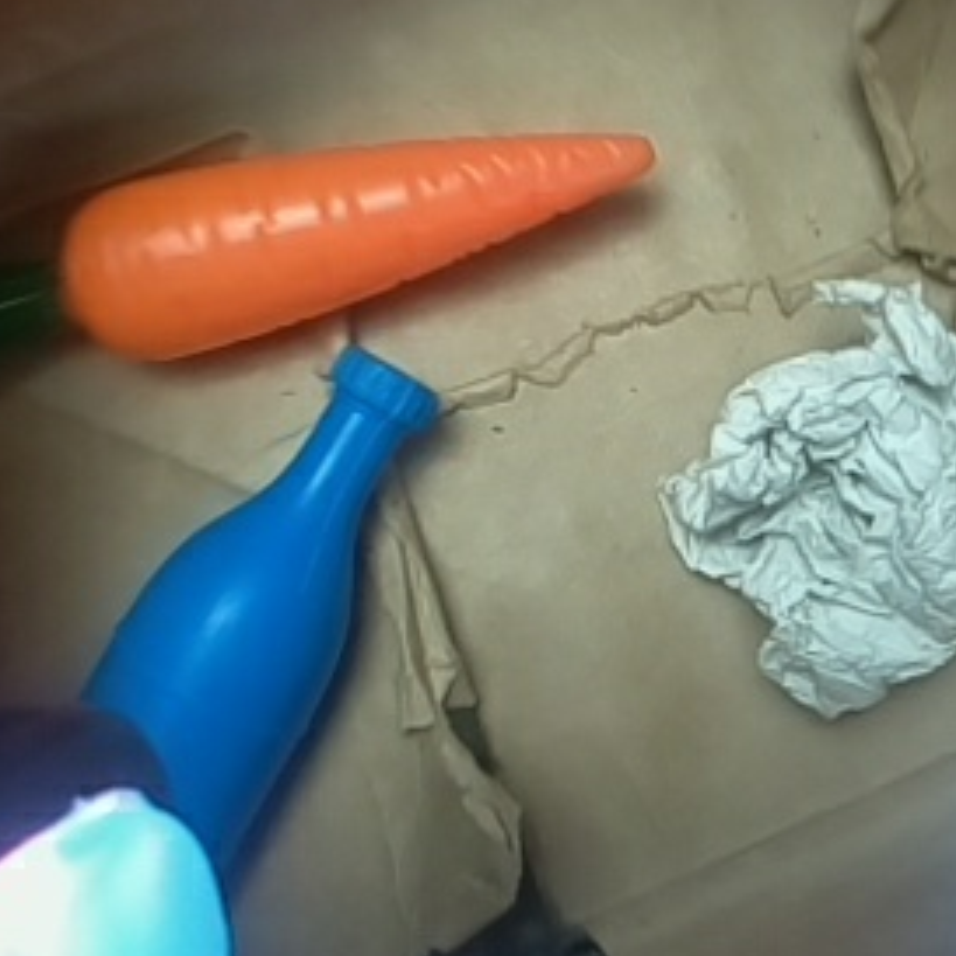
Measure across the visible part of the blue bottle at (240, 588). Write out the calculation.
Actual span ≈ 2.9 cm
Endpoints: (175, 553), (348, 646)
Span in pixels = √((348 − 175)² + (646 − 553)²) = 196 px
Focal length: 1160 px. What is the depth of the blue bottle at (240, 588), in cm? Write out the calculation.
Distance from the camera = focal length × actual span / span in pixels = 1160 × 2.9 / 196 = 17.2 cm
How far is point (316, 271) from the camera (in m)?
0.18
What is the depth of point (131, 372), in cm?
20.1
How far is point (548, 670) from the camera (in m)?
0.20
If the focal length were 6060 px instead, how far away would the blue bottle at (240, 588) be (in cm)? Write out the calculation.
Distance from the camera = focal length × actual span / span in pixels = 6060 × 2.9 / 196 = 89.7 cm
